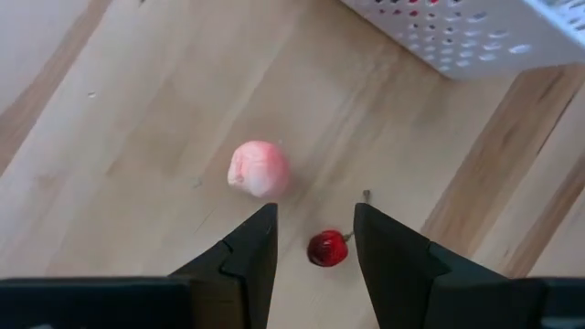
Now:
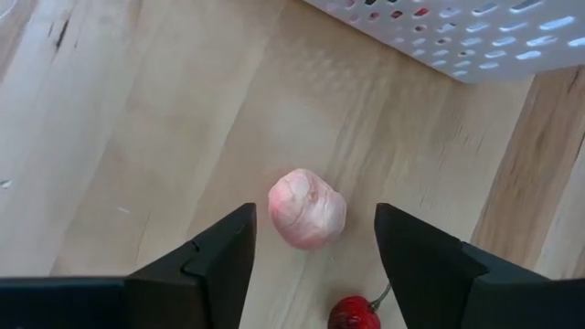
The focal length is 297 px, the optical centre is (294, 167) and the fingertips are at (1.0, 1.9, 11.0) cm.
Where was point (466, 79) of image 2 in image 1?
[450, 74]
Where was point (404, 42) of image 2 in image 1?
[403, 36]
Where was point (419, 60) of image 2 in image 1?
[414, 53]
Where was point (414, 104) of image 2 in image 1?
[406, 90]
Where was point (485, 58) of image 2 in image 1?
[461, 58]
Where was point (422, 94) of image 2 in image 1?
[414, 82]
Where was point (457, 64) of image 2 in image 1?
[442, 60]
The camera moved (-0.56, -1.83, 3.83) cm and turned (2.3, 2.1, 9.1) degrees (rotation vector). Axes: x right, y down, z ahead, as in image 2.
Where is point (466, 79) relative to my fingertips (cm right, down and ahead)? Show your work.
Same point in image 1: (450, 74)
Lens distortion: small
Corrected for the turn = (450, 74) rotated by (-2.3, -2.1, -9.1) degrees = (419, 67)
Shift in x = 419 - 466 = -47 px
Pixels from centre = 419 - 294 = 125 px
Depth = (focal length * move right - pixels from centre * move ahead) / shift = (297 * (-0.56) - 125 * 3.83) / (-47) = (-166.32 - 478.75) / (-47) = -645.07 / (-47) = 13.7 cm
Right of the camera = (x - centre x) * depth / focal length = (466 - 294) * 13.7 / 297 = 7.9 cm
Down from the camera = (y - centre y) * depth / focal length = (79 - 167) * 13.7 / 297 = -4.1 cm
Offset = (right, down, depth) - fingertips = (7.9, -4.1, 13.7) - (1.0, 1.9, 11.0) = (6.9, -6.0, 2.7) cm
Between the fingers? no
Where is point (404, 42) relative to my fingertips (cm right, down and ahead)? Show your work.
Same point in image 1: (403, 36)
Lens distortion: small
Corrected for the turn = (403, 36) rotated by (-2.3, -2.1, -9.1) degrees = (369, 37)
Shift in x = 369 - 404 = -35 px
Pixels from centre = 369 - 294 = 75 px
Depth = (focal length * move right - pixels from centre * move ahead) / shift = (297 * (-0.56) - 75 * 3.83) / (-35) = (-166.32 - 287.25) / (-35) = -453.57 / (-35) = 13.0 cm
Right of the camera = (x - centre x) * depth / focal length = (404 - 294) * 13.0 / 297 = 4.8 cm
Down from the camera = (y - centre y) * depth / focal length = (42 - 167) * 13.0 / 297 = -5.5 cm
Offset = (right, down, depth) - fingertips = (4.8, -5.5, 13.0) - (1.0, 1.9, 11.0) = (3.8, -7.4, 2.0) cm
Between the fingers? no
